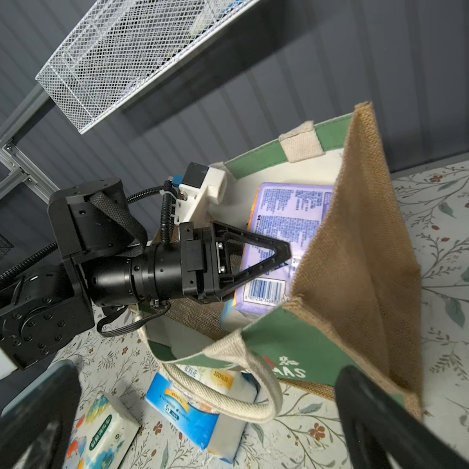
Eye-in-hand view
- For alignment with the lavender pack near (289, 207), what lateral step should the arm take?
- right 0.078 m
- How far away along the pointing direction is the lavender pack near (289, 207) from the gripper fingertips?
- 0.186 m
